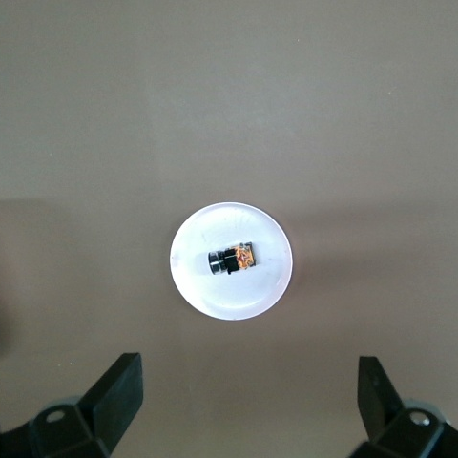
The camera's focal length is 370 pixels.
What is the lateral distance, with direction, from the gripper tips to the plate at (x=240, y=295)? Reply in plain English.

Seen from the wrist camera, the plate at (x=240, y=295) is offset from the fingertips by 4.4 centimeters left.

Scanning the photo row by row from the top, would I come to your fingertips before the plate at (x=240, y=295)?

No.

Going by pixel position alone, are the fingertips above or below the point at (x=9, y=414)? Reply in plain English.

In the frame, the fingertips are above the point at (x=9, y=414).

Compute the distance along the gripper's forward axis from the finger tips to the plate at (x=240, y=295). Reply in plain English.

Looking down the gripper's axis, the fingertips are behind the plate at (x=240, y=295) by 41.4 centimeters.

